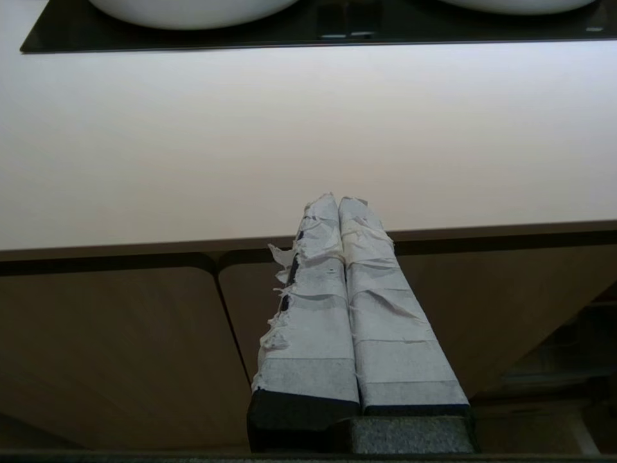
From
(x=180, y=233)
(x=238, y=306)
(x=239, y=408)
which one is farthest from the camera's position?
(x=239, y=408)

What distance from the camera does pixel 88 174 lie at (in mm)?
360

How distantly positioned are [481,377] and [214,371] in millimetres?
425

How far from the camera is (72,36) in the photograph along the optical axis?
48.1 cm

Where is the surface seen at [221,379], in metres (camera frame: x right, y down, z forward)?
(-0.126, 0.213, 0.595)

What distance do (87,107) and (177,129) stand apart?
3.91 inches

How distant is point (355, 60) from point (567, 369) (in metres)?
0.832

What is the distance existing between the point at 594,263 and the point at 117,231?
424 millimetres

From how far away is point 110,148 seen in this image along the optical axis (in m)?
0.379

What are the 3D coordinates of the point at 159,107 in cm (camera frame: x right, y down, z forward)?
(-14.7, -12.2, 41.1)

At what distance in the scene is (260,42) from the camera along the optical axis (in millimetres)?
481

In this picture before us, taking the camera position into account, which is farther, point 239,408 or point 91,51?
point 239,408

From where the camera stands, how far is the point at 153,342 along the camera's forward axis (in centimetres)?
47.2

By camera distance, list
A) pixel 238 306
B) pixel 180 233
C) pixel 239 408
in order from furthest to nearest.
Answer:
pixel 239 408 → pixel 238 306 → pixel 180 233

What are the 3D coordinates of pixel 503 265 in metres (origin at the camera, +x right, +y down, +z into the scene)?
(0.177, 0.031, 0.381)

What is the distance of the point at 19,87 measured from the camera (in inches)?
16.73

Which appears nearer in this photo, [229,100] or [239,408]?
[229,100]

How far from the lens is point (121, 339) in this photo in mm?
463

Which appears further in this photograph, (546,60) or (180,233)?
(546,60)

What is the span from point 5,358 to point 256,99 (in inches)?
16.74

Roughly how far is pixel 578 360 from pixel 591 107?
70.6 centimetres

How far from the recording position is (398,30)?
502 mm

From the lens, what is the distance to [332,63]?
0.460 m
